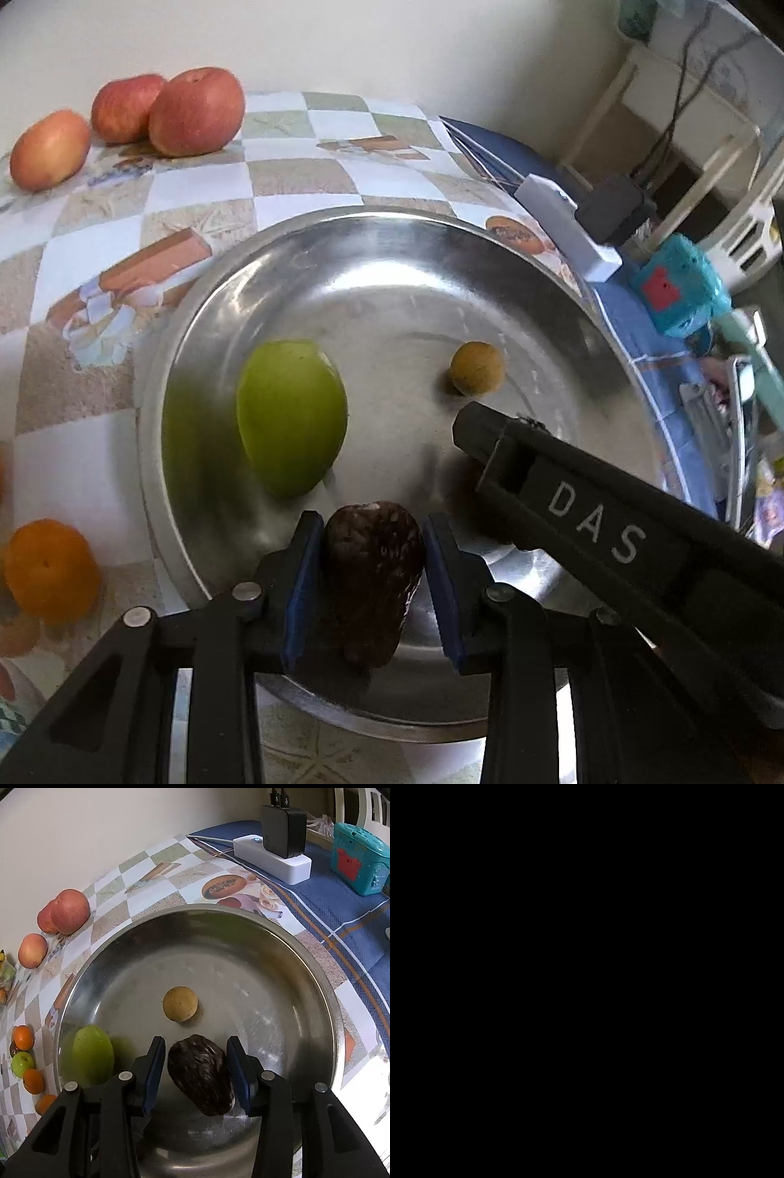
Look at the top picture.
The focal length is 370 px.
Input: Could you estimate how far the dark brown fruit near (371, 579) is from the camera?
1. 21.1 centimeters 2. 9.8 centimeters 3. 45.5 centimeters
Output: 2.
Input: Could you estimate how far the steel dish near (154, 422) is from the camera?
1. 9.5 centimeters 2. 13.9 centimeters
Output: 1.
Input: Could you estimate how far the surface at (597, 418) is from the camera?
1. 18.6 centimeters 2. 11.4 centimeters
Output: 1.
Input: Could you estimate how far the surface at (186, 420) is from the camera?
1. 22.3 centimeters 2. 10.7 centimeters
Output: 2.
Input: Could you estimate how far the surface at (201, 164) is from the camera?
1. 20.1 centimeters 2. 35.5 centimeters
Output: 1.
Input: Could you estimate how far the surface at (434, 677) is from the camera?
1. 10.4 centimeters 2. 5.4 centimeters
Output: 1.
